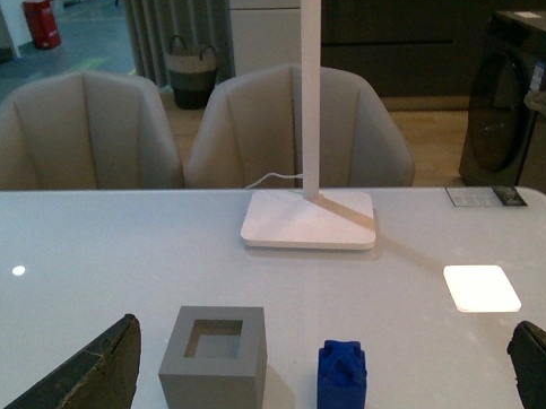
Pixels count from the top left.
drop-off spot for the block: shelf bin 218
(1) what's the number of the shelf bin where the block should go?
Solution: the block should go in shelf bin 218.
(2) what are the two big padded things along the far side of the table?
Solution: they're light beige chairs.
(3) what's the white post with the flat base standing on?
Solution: it's standing on the white table.
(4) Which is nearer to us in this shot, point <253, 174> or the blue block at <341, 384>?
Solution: the blue block at <341, 384>
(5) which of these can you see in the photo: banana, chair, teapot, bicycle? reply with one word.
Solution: chair
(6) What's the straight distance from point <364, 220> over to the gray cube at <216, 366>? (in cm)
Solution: 41.0 centimeters
